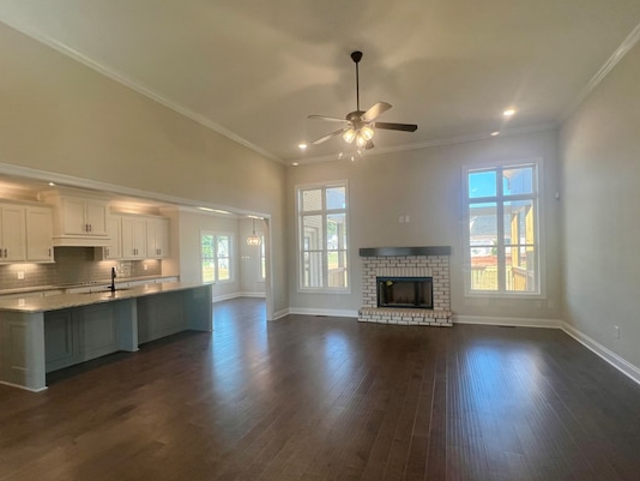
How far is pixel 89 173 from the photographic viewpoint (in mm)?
3594

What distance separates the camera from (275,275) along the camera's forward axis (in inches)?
261

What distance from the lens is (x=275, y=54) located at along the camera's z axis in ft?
11.1

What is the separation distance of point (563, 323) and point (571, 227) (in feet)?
5.39

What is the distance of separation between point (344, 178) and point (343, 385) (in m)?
4.60

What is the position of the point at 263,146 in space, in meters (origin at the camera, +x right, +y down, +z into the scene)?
(-1.09, -1.81, 6.25)

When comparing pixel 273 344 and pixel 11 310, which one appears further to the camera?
pixel 273 344

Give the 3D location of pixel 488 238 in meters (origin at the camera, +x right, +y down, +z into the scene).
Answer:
(3.15, -0.03, 5.73)

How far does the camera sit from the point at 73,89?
137 inches

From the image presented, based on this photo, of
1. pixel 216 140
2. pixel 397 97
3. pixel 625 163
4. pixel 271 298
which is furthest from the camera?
pixel 271 298

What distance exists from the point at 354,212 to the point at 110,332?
4713mm

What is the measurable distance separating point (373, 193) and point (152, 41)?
4.43 metres

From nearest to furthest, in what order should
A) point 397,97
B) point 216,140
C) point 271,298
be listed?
point 397,97 < point 216,140 < point 271,298

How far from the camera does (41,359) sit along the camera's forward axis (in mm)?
3267

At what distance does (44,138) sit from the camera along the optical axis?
10.7ft

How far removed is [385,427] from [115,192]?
12.8 feet

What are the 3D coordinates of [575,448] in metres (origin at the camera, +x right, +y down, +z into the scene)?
(1.75, 1.42, 2.01)

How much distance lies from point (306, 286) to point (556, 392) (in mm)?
4984

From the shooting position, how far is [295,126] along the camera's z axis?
5.24 meters

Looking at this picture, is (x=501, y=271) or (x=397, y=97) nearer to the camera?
(x=397, y=97)

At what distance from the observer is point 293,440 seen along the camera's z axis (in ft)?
7.28

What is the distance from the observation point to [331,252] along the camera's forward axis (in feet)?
22.8

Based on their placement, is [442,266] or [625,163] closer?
[625,163]
